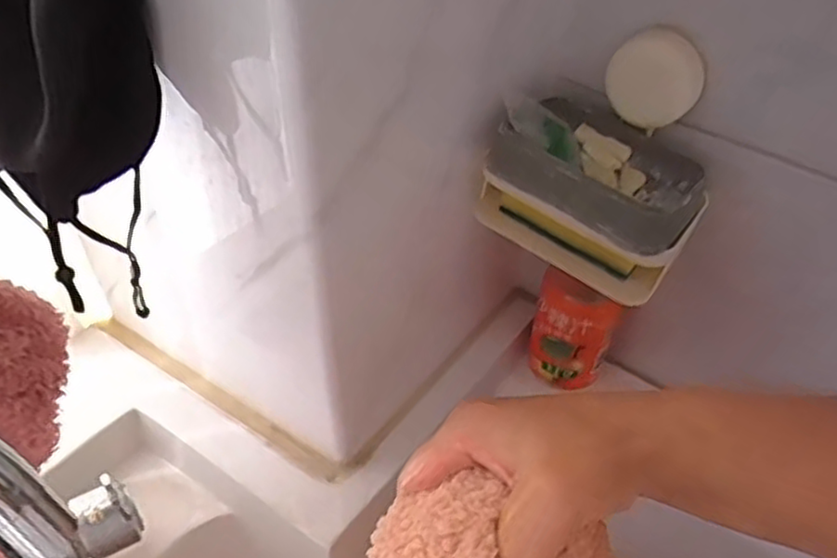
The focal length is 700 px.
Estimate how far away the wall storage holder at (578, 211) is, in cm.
44.4
